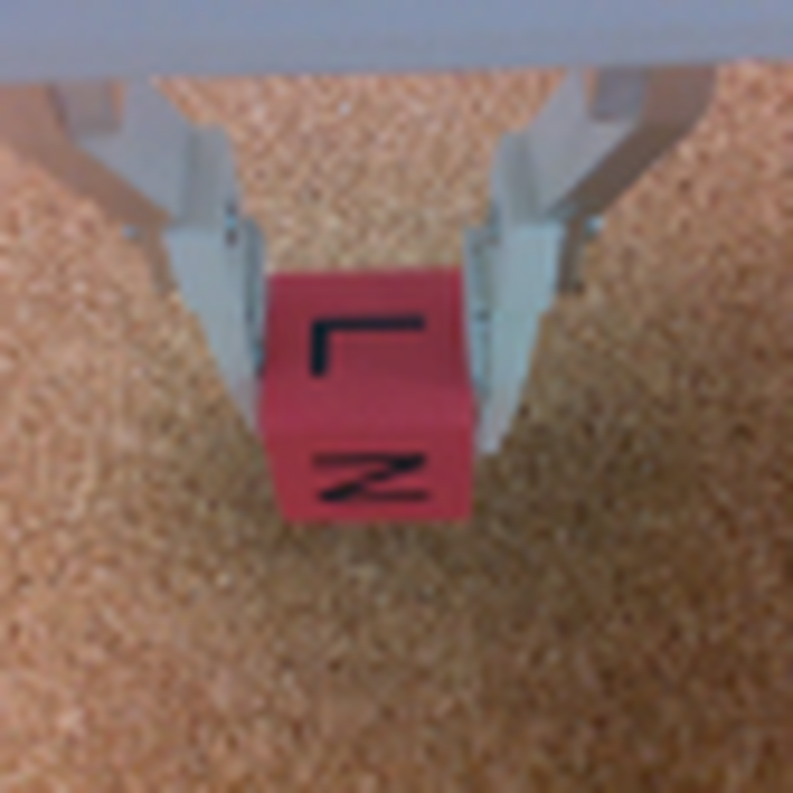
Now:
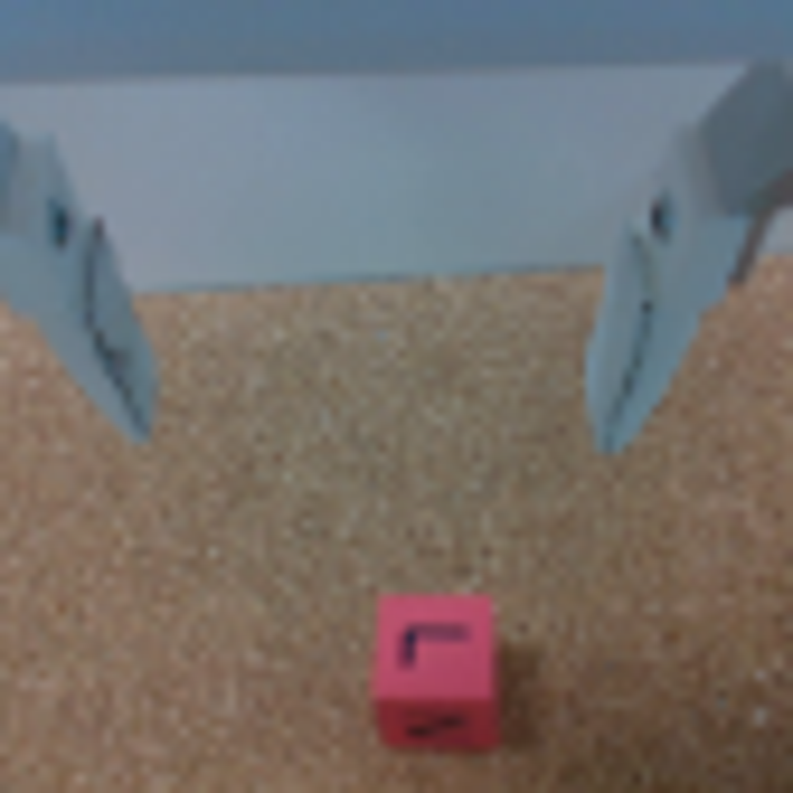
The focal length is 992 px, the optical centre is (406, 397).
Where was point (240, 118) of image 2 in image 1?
out of view
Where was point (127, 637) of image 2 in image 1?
out of view
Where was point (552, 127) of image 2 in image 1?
out of view
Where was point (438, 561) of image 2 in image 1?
hidden
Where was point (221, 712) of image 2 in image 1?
[68, 509]
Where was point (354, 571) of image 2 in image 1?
hidden
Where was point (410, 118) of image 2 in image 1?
out of view
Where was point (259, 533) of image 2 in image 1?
[149, 263]
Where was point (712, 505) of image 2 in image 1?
out of view
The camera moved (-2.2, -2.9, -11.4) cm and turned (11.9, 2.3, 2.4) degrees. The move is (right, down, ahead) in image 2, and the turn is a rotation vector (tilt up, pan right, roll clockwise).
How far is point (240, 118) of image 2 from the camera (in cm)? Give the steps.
In image 1: out of view, so can't triangulate
Depth by eye ≈ 42.2 cm
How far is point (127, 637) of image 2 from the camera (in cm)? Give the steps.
In image 1: out of view, so can't triangulate
Depth by eye ≈ 34.4 cm
